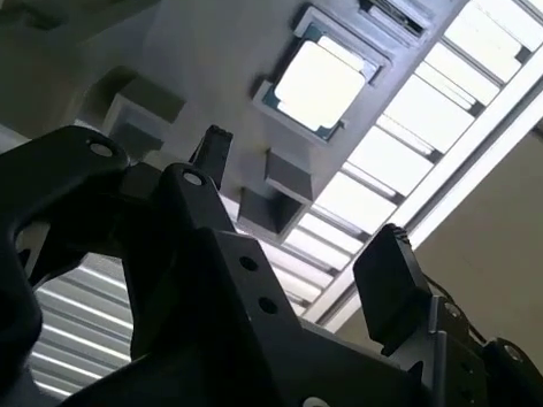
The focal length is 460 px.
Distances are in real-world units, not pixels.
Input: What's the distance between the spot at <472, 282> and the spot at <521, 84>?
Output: 48.3 inches.
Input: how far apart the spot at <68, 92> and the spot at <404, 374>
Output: 4.9 inches.
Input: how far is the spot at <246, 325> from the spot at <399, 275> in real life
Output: 2.9 inches.
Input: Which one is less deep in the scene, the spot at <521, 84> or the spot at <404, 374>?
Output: The spot at <404, 374>.
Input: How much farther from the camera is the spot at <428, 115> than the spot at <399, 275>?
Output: 6.2 inches.
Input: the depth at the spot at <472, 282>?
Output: 53.9 inches.
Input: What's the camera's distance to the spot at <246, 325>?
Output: 2.8 inches.
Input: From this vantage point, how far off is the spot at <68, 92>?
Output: 5.6 inches.
